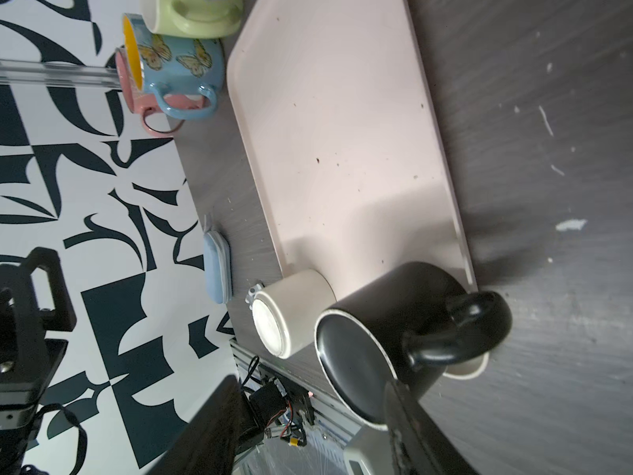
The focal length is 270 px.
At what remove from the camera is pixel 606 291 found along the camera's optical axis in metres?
0.15

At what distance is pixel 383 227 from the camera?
0.826 ft

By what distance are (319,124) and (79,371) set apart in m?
0.74

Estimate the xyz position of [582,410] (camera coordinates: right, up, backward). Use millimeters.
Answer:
(168, -102, -170)

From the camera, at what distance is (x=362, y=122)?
240 millimetres

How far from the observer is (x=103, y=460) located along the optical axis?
1.964ft

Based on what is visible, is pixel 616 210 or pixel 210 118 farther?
pixel 210 118

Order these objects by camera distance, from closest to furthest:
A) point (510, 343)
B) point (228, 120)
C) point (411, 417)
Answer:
point (411, 417) < point (510, 343) < point (228, 120)

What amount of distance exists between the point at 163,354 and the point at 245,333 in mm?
237

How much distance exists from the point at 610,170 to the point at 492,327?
94mm

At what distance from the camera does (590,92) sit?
0.14m

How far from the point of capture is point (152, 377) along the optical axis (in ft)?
2.21

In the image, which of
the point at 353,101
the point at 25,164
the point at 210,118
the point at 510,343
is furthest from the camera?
the point at 25,164

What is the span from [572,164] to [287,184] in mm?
274

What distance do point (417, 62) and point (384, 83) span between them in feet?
0.11

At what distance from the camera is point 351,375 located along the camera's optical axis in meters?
0.18

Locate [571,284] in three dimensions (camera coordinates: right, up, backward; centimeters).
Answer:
(15.0, -2.6, -16.0)

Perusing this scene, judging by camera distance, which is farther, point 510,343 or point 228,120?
point 228,120

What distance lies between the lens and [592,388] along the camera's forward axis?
164mm

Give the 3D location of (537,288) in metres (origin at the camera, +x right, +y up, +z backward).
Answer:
(0.141, -0.031, -0.172)

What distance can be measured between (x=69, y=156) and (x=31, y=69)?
18.5 centimetres

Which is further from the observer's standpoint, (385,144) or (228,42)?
(228,42)

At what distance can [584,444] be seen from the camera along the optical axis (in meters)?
0.17
